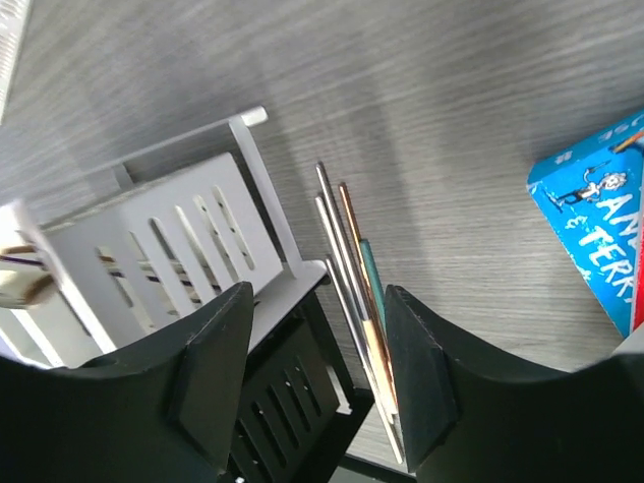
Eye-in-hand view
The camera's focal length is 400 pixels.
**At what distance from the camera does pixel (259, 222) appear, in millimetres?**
about 230 mm

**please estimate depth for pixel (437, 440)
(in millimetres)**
about 79 mm

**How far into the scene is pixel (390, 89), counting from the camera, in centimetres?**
about 18.0 cm

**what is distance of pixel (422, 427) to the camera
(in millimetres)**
about 91 mm

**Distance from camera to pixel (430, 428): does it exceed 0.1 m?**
nope

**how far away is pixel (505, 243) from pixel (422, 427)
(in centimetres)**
about 12.0 cm

